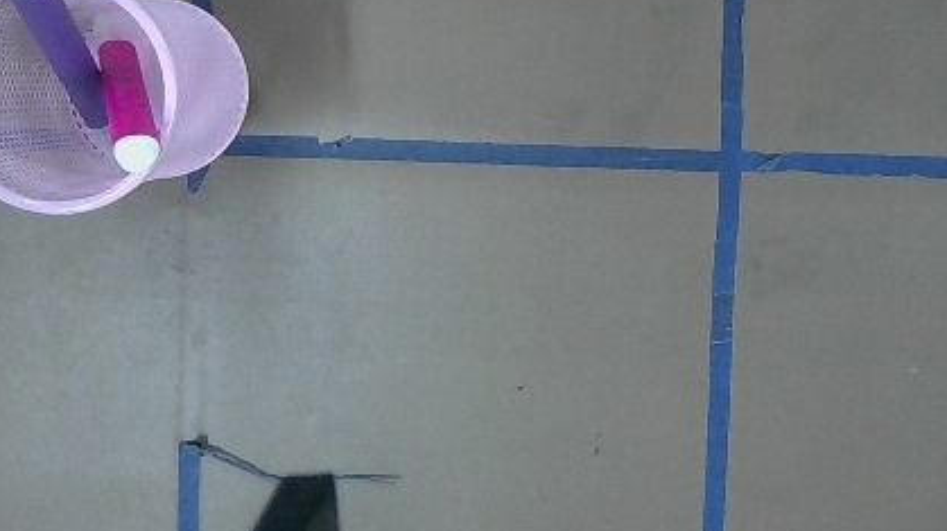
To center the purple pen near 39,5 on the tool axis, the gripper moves 19.5 cm left and 7.2 cm up.
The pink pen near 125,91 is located 29.8 cm from the end effector's fingertips.
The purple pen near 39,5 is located 29.2 cm from the end effector's fingertips.
